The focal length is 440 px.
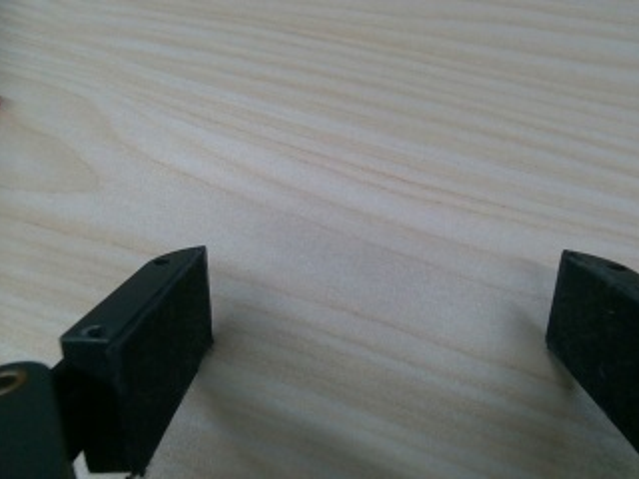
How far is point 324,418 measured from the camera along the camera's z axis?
93mm

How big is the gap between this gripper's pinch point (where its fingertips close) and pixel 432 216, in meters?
0.02

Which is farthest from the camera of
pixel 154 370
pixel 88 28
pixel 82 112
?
pixel 88 28

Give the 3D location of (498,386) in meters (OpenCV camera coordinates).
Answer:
(0.040, 0.033, 0.094)

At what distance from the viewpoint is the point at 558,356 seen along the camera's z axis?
9.6 cm

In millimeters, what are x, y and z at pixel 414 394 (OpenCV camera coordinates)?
(21, 34, 94)

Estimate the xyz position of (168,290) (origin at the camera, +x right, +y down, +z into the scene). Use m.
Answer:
(-0.025, 0.008, 0.073)

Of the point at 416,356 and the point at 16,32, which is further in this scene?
the point at 16,32

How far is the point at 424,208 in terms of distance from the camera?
4.65 inches

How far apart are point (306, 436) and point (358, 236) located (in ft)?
0.16

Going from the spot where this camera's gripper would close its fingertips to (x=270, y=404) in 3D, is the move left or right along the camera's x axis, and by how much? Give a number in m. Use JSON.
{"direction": "left", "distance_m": 0.024}

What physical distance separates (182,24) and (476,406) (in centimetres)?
15.8

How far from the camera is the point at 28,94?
14.5 centimetres

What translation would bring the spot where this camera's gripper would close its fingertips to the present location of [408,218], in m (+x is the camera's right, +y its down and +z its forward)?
(0.011, -0.012, 0.005)

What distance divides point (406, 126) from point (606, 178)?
59 millimetres

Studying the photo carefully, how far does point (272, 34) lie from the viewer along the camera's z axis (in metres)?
0.16

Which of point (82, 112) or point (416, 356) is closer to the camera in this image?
point (416, 356)

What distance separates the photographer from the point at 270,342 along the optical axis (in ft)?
0.33

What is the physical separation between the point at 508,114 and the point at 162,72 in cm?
11.4

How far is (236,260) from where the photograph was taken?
113 millimetres

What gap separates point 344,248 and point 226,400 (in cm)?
4.6

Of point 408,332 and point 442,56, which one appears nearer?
point 408,332

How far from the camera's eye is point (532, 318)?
102 millimetres

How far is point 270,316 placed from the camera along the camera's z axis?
10.5cm

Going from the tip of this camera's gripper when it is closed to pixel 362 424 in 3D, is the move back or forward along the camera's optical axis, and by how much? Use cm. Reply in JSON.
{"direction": "back", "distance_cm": 2.0}

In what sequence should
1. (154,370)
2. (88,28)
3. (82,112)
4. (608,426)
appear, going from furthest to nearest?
(88,28) > (82,112) > (608,426) > (154,370)
